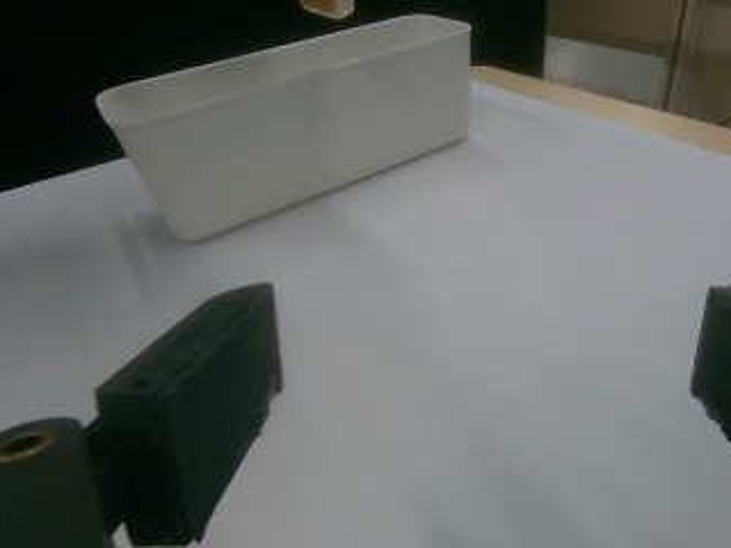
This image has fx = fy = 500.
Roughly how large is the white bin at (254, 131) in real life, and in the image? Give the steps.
Physical size ≈ 25.4 cm
Edges: (136, 167), (466, 86)
Size in pixels = √((466 − 136)² + (167 − 86)²) = 340 px
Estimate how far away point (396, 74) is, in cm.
37.4
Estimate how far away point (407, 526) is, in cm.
18.7
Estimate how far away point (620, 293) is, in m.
0.278
